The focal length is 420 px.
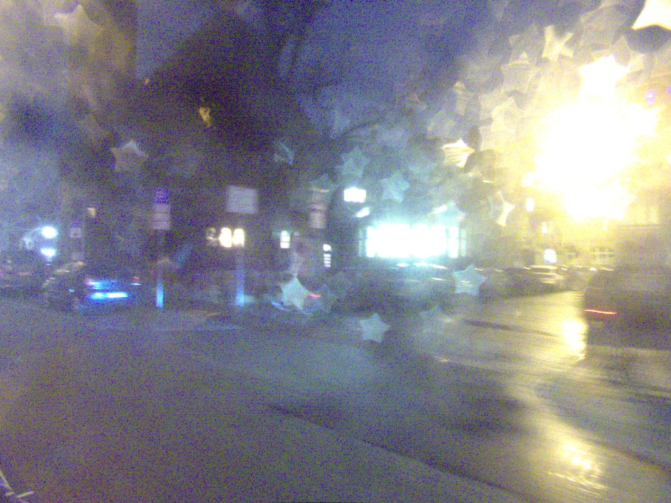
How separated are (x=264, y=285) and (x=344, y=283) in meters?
3.65

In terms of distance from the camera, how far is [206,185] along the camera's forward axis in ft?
102

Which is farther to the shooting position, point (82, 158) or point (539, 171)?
point (539, 171)

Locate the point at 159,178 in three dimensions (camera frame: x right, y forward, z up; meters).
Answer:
(-12.54, 29.45, 5.05)

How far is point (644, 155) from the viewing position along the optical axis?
42.2m

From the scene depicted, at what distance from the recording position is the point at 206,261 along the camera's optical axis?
28.1 meters

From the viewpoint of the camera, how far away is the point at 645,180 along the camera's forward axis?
42247 mm

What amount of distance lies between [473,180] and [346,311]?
35800mm

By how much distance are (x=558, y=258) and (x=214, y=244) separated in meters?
47.3

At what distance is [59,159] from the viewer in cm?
3435

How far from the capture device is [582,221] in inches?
2096

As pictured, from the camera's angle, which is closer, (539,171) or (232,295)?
(232,295)

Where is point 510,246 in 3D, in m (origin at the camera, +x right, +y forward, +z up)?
(18.64, 45.24, 0.54)

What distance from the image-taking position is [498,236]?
44.6m

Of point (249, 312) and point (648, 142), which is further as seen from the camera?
point (648, 142)

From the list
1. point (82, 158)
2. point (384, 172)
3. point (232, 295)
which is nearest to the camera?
point (232, 295)

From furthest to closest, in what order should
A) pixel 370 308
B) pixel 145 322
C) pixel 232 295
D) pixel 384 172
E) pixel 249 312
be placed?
pixel 384 172 → pixel 370 308 → pixel 232 295 → pixel 249 312 → pixel 145 322

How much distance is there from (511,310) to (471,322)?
422cm

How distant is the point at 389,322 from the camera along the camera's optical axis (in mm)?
13605

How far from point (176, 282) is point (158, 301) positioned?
0.88 m

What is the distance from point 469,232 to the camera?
34.2 metres

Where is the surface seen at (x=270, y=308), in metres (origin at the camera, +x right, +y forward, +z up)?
(-2.03, 13.04, -1.72)

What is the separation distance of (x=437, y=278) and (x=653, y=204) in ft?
130
